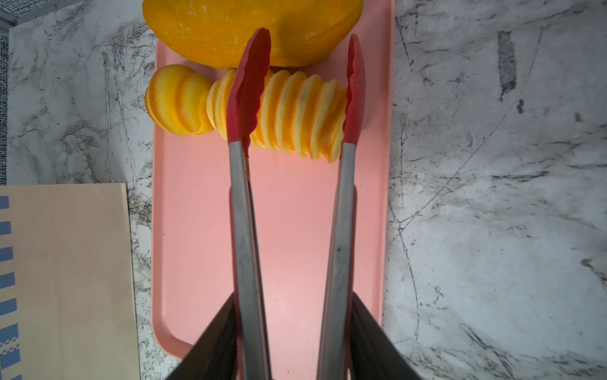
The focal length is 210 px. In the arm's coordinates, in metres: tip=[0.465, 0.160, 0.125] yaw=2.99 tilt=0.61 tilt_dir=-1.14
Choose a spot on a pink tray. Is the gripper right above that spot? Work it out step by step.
Pink tray: at (288, 214)
Where the gripper would land: (334, 244)
Gap right in the image: about -0.044 m
Gap up in the image: about 0.025 m
Image right, in the arm's axes = (cos(yaw), sin(yaw)) = (cos(2.99), sin(2.99)) = (-0.989, 0.151)
Image up, in the arm's axes = (-sin(yaw), cos(yaw)) = (-0.151, -0.989)
Move = gap right * image right + gap up * image up = -0.044 * (-0.989, 0.151) + 0.025 * (-0.151, -0.989) = (0.040, -0.031) m
New position = tip + move = (0.465, 0.160) + (0.040, -0.031) = (0.505, 0.129) m
Distance to move = sqrt(0.040^2 + (-0.031)^2) = 0.051 m
Lined up (within 0.02 m)? 0.051 >= 0.02, so no
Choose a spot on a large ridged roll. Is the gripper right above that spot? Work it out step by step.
Large ridged roll: at (296, 111)
Where the gripper would land: (334, 244)
Gap right in the image: about -0.021 m
Gap up in the image: about 0.103 m
Image right, in the arm's axes = (cos(yaw), sin(yaw)) = (cos(2.99), sin(2.99)) = (-0.989, 0.151)
Image up, in the arm's axes = (-sin(yaw), cos(yaw)) = (-0.151, -0.989)
Move = gap right * image right + gap up * image up = -0.021 * (-0.989, 0.151) + 0.103 * (-0.151, -0.989) = (0.005, -0.105) m
New position = tip + move = (0.465, 0.160) + (0.005, -0.105) = (0.470, 0.055) m
Distance to move = sqrt(0.005^2 + (-0.105)^2) = 0.105 m
Lined up (within 0.02 m)? 0.105 >= 0.02, so no
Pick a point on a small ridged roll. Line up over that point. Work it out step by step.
Small ridged roll: at (175, 102)
Where the gripper would land: (334, 244)
Gap right in the image: about -0.147 m
Gap up in the image: about 0.128 m
Image right, in the arm's axes = (cos(yaw), sin(yaw)) = (cos(2.99), sin(2.99)) = (-0.989, 0.151)
Image up, in the arm's axes = (-sin(yaw), cos(yaw)) = (-0.151, -0.989)
Move = gap right * image right + gap up * image up = -0.147 * (-0.989, 0.151) + 0.128 * (-0.151, -0.989) = (0.126, -0.149) m
New position = tip + move = (0.465, 0.160) + (0.126, -0.149) = (0.591, 0.011) m
Distance to move = sqrt(0.126^2 + (-0.149)^2) = 0.195 m
Lined up already (within 0.02 m)? 0.195 >= 0.02, so no
